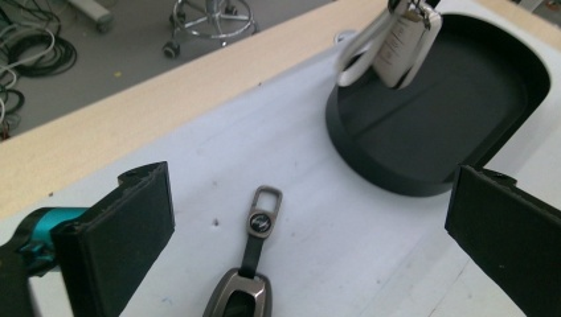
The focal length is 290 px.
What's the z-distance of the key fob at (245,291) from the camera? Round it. Approx. 18 centimeters.
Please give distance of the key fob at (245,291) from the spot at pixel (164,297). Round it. Approx. 5 centimeters.
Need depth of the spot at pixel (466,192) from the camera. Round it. Approx. 9 centimeters.
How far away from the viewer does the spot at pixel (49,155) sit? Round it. Approx. 24 centimeters.
